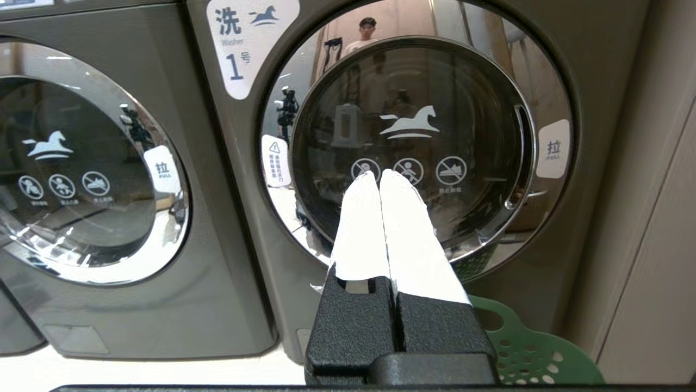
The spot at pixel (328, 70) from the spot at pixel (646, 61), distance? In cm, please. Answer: 49.8 cm
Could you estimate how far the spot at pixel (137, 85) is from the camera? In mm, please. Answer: 618 mm
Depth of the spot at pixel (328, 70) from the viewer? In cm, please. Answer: 55.2 cm
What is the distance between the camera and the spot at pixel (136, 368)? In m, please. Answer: 0.971 m
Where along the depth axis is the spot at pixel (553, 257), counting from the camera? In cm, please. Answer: 68.8 cm
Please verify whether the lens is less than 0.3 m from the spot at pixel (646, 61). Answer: No
